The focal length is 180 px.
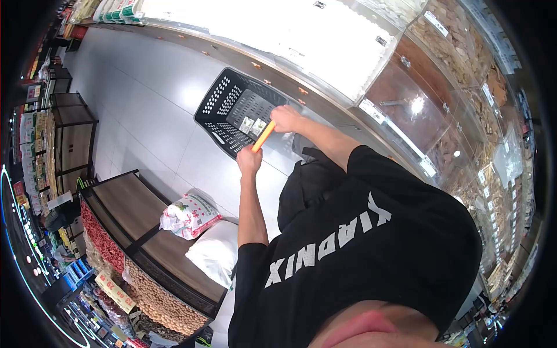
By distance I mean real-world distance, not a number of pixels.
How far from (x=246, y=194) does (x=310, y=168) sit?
0.21 metres

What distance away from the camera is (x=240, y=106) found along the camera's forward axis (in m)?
1.35

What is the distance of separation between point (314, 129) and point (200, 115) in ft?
2.61

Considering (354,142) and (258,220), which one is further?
(258,220)

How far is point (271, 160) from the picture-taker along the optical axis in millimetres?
1426

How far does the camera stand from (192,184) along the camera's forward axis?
165.3 cm

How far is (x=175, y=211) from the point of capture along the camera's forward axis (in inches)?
52.70

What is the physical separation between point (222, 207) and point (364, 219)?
1530mm

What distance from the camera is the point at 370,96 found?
0.49 meters

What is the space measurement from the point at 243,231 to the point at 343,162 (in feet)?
0.99

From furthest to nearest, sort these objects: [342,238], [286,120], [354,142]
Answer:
[286,120]
[354,142]
[342,238]

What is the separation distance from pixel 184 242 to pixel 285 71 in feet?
4.88

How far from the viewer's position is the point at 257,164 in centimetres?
58.5

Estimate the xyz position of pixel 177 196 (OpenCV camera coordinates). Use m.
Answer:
(-1.063, 0.247, 1.714)

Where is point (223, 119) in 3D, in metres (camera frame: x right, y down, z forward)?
(-0.398, -0.418, 1.284)

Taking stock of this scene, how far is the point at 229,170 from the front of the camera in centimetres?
155.6

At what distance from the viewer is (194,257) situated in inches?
48.33

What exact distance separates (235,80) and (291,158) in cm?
74.8

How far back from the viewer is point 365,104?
0.50 meters

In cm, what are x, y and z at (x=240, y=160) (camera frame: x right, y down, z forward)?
(-11.6, -4.3, 58.7)

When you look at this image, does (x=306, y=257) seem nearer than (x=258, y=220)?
Yes

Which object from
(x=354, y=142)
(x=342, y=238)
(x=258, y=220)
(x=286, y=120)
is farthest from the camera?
(x=286, y=120)
